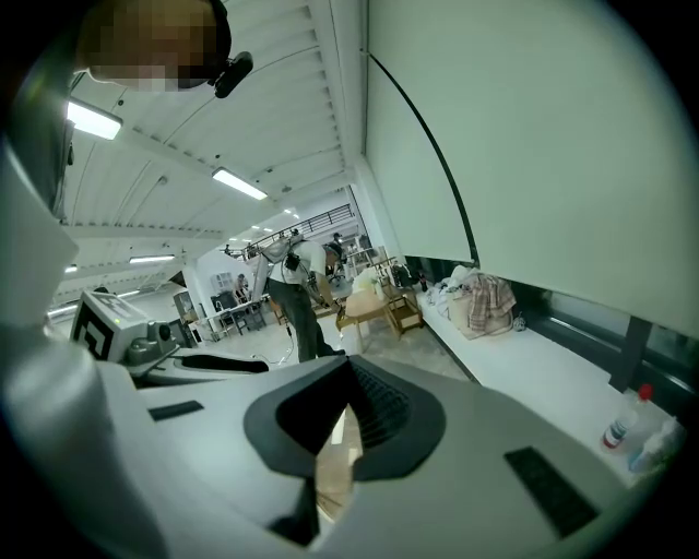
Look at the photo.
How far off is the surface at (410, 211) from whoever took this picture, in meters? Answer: 1.62
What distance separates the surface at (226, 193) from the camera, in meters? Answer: 2.46
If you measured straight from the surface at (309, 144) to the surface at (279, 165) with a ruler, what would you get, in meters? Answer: 0.65
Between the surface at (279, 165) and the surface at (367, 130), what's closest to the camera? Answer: surface at (367, 130)
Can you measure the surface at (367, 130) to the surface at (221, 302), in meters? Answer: 5.67
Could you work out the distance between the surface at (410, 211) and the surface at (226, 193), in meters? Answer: 3.15
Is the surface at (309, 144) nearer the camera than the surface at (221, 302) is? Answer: yes
